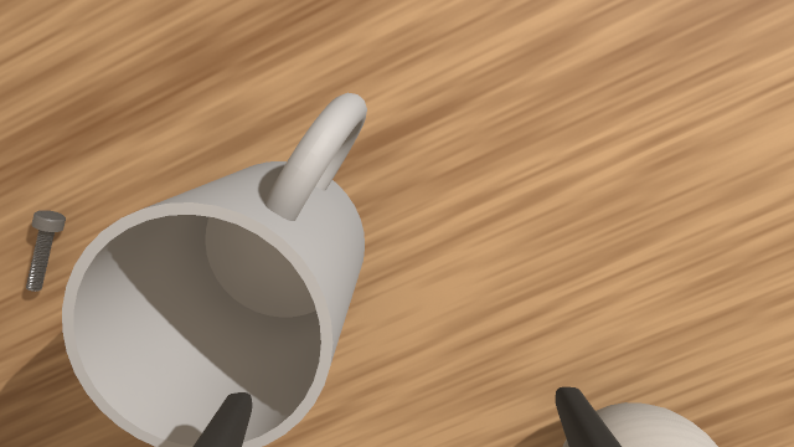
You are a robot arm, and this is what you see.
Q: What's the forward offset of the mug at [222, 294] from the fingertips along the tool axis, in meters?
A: Around 0.098 m to go.
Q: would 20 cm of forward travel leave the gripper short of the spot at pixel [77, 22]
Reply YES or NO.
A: NO.
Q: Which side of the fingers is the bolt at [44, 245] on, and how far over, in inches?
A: Around 5.8 in left.
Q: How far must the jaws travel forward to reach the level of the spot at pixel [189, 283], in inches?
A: Around 3.3 in to go.
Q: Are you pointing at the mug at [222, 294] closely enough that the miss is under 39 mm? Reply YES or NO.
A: NO.
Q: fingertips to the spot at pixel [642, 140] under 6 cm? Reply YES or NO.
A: NO.
